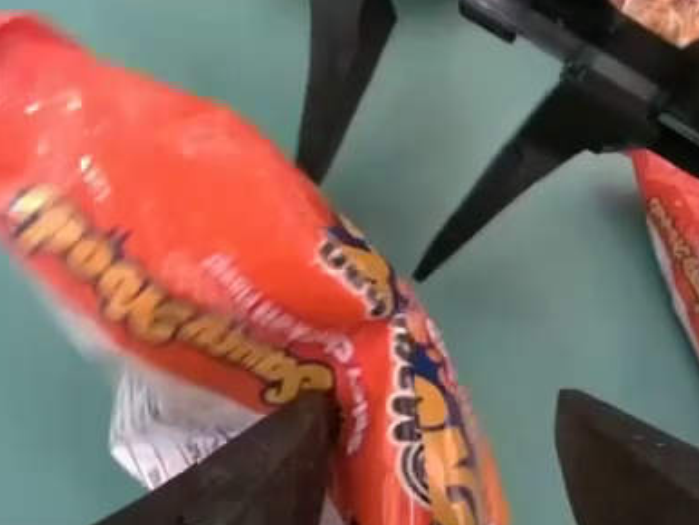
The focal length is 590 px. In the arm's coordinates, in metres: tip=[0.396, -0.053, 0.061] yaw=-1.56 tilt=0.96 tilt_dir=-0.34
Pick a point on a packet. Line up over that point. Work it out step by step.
Packet: at (207, 252)
Spot straight below the gripper: (445, 413)
Gap right in the picture ≈ -0.048 m
Gap up in the picture ≈ 0.022 m
Picture right, in the arm's axes = (cos(yaw), sin(yaw)) = (cos(-1.56), sin(-1.56)) = (0.011, -1.000)
Picture up, in the arm's axes = (-sin(yaw), cos(yaw)) = (1.000, 0.011)
Move = gap right × picture right + gap up × picture up = -0.048 × (0.011, -1.000) + 0.022 × (1.000, 0.011) = (0.021, 0.048) m
Target = tip + move = (0.396, -0.053) + (0.021, 0.048) = (0.417, -0.005) m
Distance to move = √(0.021² + 0.048²) = 0.052 m
Lined up already (within 0.02 m)? 0.052 ≥ 0.02, so no
